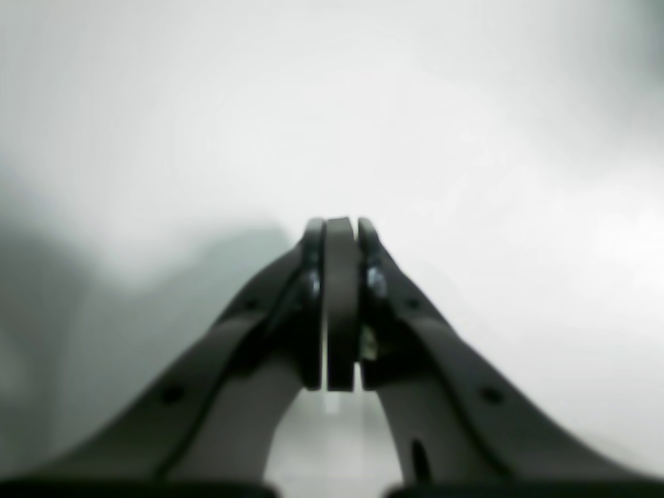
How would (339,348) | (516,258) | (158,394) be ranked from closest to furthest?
(158,394), (339,348), (516,258)

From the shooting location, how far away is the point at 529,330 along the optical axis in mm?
134

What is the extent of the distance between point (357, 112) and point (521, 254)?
7.6cm

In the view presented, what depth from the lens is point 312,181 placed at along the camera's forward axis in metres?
0.151

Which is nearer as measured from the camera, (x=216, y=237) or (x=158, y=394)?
(x=158, y=394)

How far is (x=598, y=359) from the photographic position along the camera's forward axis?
0.426ft

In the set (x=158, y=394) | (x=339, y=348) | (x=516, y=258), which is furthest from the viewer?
(x=516, y=258)

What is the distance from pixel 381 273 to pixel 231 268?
0.082 metres

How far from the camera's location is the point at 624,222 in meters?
0.128

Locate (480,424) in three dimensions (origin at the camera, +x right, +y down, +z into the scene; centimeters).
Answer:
(2.1, 2.5, 5.8)

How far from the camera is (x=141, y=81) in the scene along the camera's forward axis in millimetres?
162

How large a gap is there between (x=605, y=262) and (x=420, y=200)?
6.2cm

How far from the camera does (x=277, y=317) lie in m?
0.083

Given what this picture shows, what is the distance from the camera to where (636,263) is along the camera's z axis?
12.8 centimetres

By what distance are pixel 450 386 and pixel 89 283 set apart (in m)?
0.163

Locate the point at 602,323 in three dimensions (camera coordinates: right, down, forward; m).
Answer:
(0.088, 0.024, 0.129)

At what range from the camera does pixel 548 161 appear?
0.434ft

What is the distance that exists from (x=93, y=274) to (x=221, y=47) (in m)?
0.108

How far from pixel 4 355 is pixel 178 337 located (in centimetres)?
8.9

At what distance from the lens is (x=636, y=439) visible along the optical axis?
0.421ft

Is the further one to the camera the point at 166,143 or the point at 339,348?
the point at 166,143

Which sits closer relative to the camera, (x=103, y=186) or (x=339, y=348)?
(x=339, y=348)

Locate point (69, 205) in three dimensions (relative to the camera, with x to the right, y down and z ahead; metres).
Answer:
(-0.111, -0.019, 0.171)
